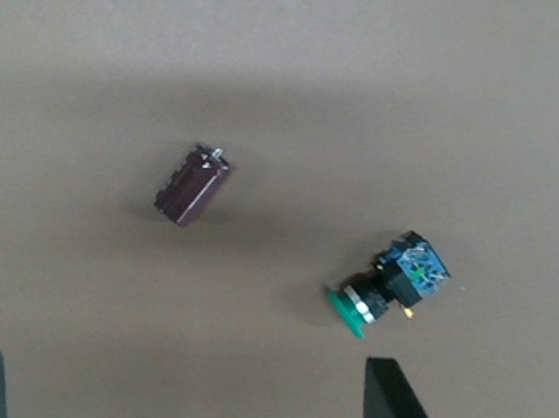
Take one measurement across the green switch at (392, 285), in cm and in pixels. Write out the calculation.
Actual size ~ 7.9 cm
Edges: (343, 322), (436, 253)
Size in pixels = sqrt((436 - 343)**2 + (322 - 253)**2) = 116 px
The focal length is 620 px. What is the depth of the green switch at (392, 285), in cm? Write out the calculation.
Depth = focal length * actual size / size in pixels = 620 * 7.9 / 116 = 42.2 cm
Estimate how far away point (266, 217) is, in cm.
43.2
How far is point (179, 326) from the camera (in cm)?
44.3
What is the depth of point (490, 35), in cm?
41.6
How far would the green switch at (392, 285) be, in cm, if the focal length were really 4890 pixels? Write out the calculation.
Depth = focal length * actual size / size in pixels = 4890 * 7.9 / 116 = 333.0 cm
